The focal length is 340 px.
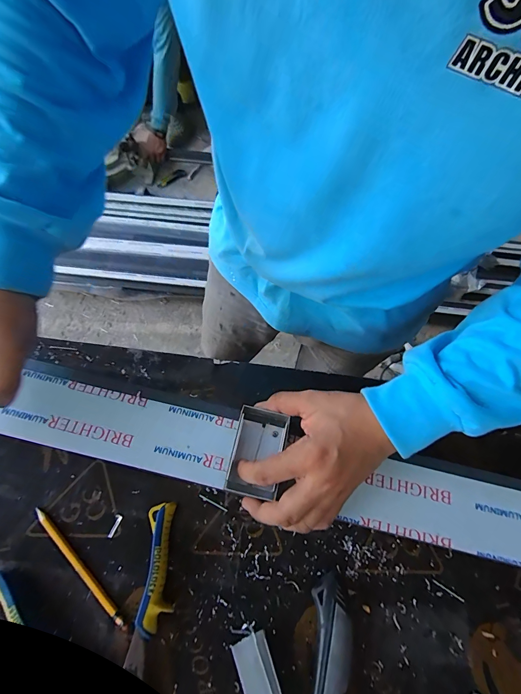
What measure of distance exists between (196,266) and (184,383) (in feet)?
3.006

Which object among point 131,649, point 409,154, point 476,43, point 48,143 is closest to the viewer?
point 476,43

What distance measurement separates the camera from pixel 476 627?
1.070 feet

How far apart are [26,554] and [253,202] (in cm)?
40.6

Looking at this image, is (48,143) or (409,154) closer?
(409,154)

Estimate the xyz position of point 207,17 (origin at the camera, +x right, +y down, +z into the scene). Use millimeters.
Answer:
(-31, -195, 198)

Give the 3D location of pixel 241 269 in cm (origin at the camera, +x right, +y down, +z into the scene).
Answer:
(-2.6, -10.5, 45.7)

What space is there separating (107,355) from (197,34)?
1.098ft

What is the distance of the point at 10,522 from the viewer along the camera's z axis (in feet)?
1.132

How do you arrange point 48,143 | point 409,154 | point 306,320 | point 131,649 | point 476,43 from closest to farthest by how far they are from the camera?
1. point 476,43
2. point 409,154
3. point 48,143
4. point 131,649
5. point 306,320

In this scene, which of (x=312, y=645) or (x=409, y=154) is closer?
(x=409, y=154)

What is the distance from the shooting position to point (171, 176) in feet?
5.100

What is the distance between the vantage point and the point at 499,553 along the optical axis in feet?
0.974

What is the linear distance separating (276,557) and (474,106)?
1.273 ft

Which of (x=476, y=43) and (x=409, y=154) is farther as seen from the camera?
(x=409, y=154)

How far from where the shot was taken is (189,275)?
49.16 inches

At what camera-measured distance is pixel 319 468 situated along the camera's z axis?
0.258 meters

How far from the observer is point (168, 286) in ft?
4.133

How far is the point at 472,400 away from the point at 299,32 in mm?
261

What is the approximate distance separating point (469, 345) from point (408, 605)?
0.870ft

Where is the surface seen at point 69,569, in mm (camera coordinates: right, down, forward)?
(-188, 218, 329)

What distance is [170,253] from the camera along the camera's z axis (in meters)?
1.240

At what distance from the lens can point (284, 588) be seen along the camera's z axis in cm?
33.2
